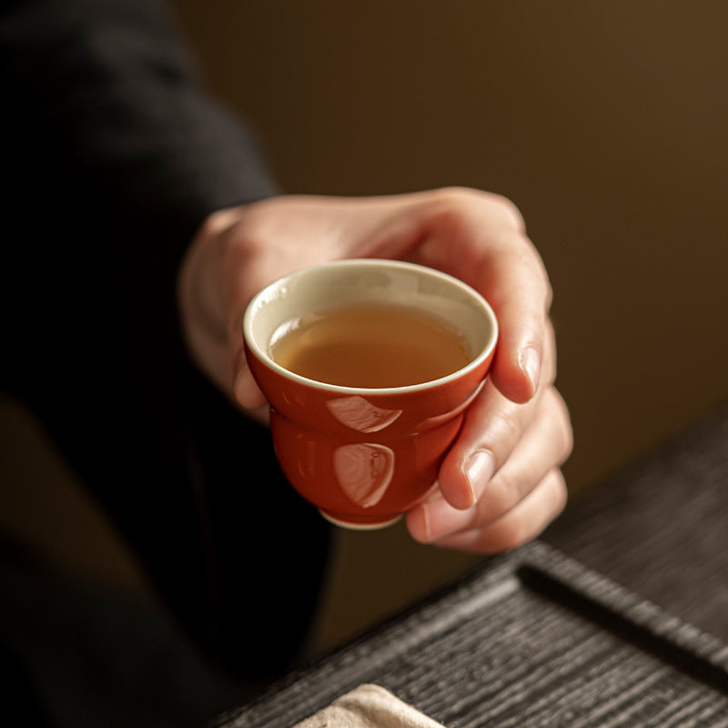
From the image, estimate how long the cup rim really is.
around 66 mm

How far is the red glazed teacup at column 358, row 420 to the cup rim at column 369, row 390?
Roughly 11 mm.

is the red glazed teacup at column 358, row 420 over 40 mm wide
yes

